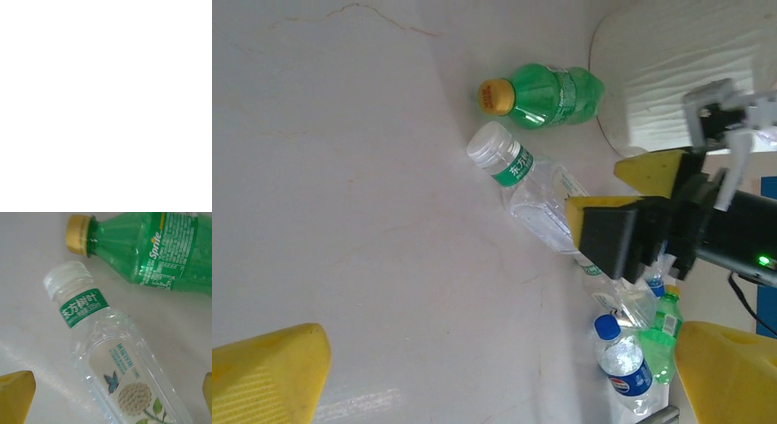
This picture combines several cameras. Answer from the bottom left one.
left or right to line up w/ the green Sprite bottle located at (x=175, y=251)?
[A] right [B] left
A
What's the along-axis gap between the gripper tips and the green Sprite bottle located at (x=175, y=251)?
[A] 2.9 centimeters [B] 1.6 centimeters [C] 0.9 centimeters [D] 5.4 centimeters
D
